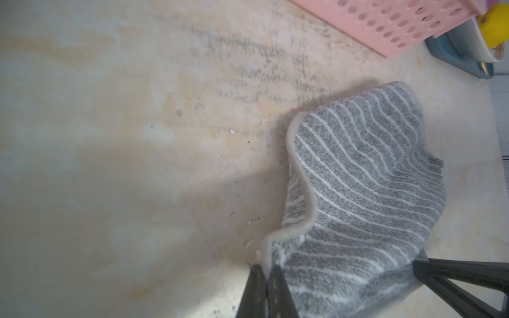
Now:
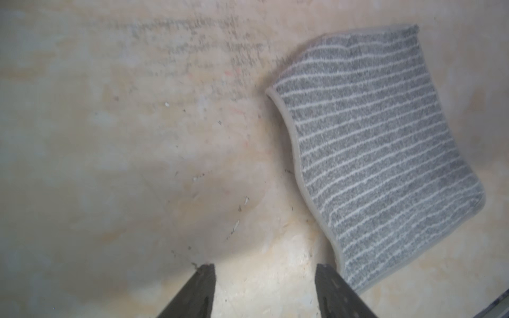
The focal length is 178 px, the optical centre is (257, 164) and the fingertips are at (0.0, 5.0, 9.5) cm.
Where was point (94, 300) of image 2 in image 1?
out of view
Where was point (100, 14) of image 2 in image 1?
[176, 11]
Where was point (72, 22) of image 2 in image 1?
[143, 11]
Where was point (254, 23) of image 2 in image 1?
[320, 66]
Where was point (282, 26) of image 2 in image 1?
[342, 77]
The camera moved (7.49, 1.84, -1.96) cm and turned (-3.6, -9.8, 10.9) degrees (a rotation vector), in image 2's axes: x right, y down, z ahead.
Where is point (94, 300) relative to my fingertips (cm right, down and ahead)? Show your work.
Same point in image 1: out of view, so can't triangulate
Estimated depth ≈ 12.2 cm
Right of the camera ≈ -11.3 cm
Down from the camera ≈ 8.8 cm
From the fingertips = (right, down, depth) - fingertips = (-11.3, 8.8, 12.2) - (0.0, 5.0, 9.5) = (-11.3, 3.8, 2.7) cm
Is that point where the fingertips would close? no
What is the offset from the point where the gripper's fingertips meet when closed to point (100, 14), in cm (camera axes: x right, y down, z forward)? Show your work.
Same point in image 1: (176, 11)
Lens distortion: small
Corrected for the turn = (176, 11) rotated by (3.6, 9.8, -10.9) degrees = (180, 18)
Shift in x = 180 - 100 = 80 px
Pixels from centre = 180 - 257 = -77 px
Depth = (focal length × move right - pixels from centre × move ahead) / shift = (178 × 7.49 - (-77) × (-1.96)) / 80 = (1333.22 - 150.92) / 80 = 1182.3 / 80 = 14.8 cm
Right of the camera ≈ -13.1 cm
Down from the camera ≈ -11.7 cm
From the fingertips = (right, down, depth) - fingertips = (-13.1, -11.7, 14.8) - (0.0, 5.0, 9.5) = (-13.1, -16.7, 5.3) cm
Is that point where the fingertips would close? no
